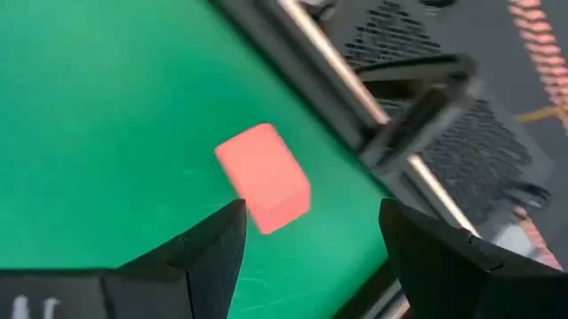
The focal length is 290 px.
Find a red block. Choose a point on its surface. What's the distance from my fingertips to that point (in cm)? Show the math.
Where the fingertips would meet: pixel (313, 209), depth ≈ 10.9 cm
Red block: pixel (264, 178), depth ≈ 13.4 cm
Ahead = object depth − fingertip depth = 13.4 − 10.9 = 2.5 cm
Right of the fingertips ≈ -2.1 cm
Down from the fingertips ≈ -1.0 cm
Total distance = √(ahead² + right² + down²) = √(2.5² + (-2.1)² + (-1.0)²) = 3.4 cm
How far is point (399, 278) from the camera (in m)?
0.09
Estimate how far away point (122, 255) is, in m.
0.14
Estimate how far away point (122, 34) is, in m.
0.12
